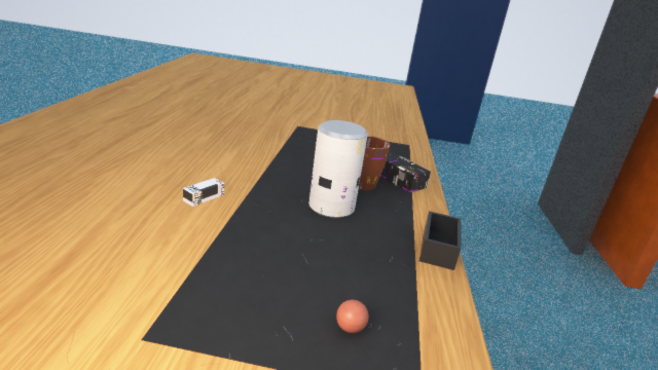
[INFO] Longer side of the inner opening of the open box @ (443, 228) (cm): 7
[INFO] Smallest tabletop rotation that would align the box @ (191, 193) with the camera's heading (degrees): 34
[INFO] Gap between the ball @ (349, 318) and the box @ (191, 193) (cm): 27
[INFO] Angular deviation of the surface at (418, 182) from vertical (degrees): 0
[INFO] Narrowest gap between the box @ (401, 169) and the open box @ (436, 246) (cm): 11
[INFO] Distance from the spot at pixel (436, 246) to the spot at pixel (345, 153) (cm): 16
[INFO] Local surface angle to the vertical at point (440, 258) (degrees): 0
